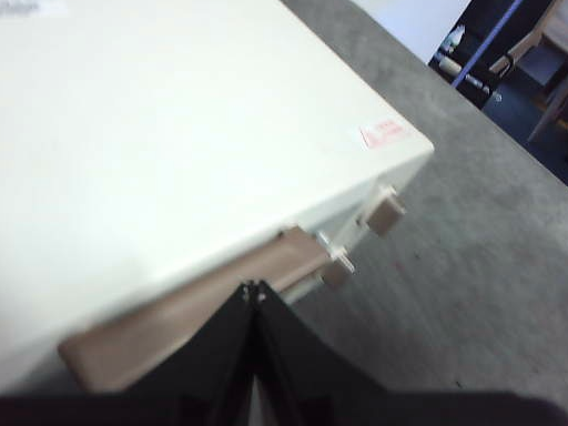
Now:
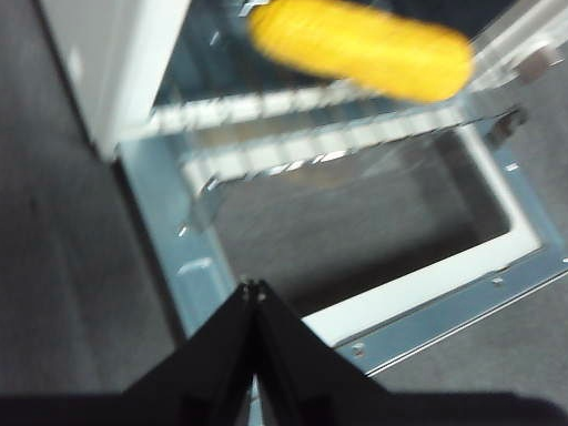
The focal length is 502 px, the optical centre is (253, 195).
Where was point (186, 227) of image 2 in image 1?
out of view
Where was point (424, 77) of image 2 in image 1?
hidden
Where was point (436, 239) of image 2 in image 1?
out of view
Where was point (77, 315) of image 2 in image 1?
out of view
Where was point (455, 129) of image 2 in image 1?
hidden
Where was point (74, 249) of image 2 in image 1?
out of view
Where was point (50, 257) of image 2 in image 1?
out of view
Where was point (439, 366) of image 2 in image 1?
out of view
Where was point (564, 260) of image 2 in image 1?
out of view
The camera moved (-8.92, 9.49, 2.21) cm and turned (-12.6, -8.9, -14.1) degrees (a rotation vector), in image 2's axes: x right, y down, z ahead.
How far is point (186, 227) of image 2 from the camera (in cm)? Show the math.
Same point in image 1: out of view, so can't triangulate
Estimated depth ≈ 26.7 cm
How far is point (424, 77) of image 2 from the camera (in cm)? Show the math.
Same point in image 1: hidden, so can't triangulate
Estimated depth ≈ 28.9 cm
